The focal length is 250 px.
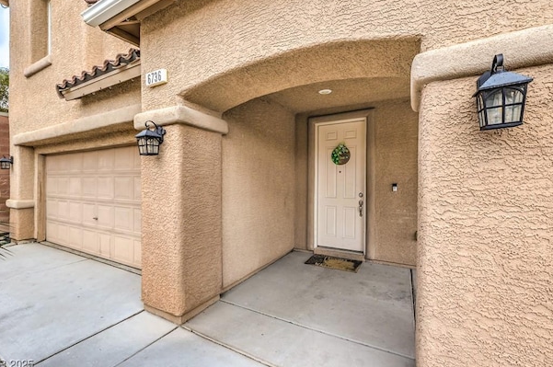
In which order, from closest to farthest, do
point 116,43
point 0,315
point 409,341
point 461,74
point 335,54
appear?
point 461,74 < point 335,54 < point 409,341 < point 0,315 < point 116,43

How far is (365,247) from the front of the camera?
506 centimetres

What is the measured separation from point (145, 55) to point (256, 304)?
366cm

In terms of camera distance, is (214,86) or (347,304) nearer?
(214,86)

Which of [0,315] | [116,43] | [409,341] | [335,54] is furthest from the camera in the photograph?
[116,43]

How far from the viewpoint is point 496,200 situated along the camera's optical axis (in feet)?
5.37

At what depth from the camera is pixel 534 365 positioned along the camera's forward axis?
1561mm

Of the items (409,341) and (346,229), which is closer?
(409,341)

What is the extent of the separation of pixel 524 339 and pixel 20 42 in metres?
10.4

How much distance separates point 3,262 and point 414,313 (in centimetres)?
765

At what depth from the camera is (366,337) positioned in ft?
8.95

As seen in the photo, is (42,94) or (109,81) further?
(42,94)

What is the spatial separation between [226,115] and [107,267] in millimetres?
3875

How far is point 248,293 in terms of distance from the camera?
12.3ft

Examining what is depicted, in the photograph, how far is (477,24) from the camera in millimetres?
1664

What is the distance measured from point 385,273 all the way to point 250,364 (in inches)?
119

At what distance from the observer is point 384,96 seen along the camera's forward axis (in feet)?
15.0

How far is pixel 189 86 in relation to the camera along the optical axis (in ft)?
9.38

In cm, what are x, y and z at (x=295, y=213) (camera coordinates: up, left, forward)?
(-71, -45, 577)

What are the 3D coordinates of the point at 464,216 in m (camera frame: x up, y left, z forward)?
(-0.23, -1.31, 1.71)

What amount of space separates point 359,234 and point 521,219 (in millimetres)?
3684

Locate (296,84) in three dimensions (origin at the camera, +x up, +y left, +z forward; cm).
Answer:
(115, -24, 283)

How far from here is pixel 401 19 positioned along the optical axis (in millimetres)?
1842
